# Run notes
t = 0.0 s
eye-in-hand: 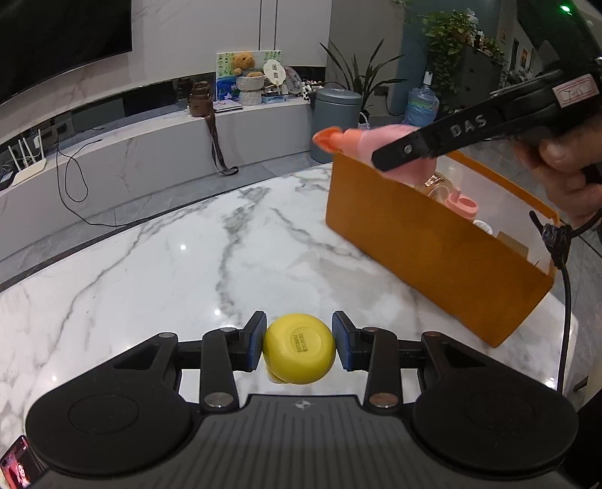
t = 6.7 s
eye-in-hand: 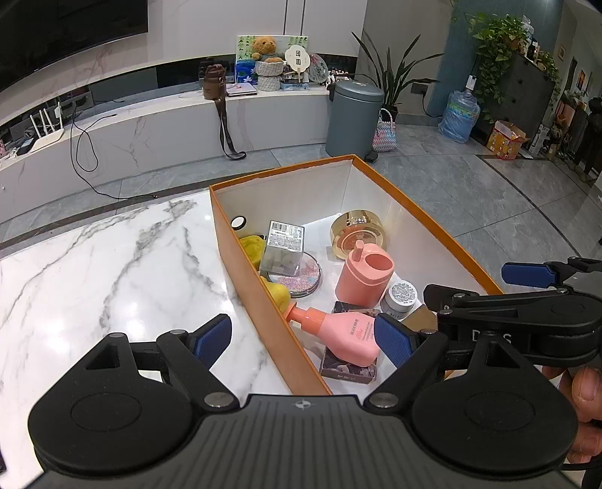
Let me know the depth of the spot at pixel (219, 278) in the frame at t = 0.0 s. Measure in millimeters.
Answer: 320
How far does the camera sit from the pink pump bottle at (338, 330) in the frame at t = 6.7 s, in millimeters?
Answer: 262
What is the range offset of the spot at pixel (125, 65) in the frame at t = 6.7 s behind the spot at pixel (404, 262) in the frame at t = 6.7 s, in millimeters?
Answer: 577
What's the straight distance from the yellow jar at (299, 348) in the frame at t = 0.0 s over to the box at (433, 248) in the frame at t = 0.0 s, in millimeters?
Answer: 221
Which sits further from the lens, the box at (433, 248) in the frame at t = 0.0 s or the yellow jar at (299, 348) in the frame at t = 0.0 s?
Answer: box
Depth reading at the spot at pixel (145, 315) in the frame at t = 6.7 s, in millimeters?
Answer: 304
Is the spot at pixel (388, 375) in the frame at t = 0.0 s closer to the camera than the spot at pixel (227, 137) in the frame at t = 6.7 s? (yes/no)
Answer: yes
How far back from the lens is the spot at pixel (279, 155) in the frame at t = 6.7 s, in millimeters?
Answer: 1365
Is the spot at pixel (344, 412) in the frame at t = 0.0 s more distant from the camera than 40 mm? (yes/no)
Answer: yes
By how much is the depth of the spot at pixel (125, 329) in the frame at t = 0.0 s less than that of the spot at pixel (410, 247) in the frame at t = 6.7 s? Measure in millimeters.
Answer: 93
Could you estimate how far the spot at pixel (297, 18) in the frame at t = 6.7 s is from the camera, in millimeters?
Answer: 1103
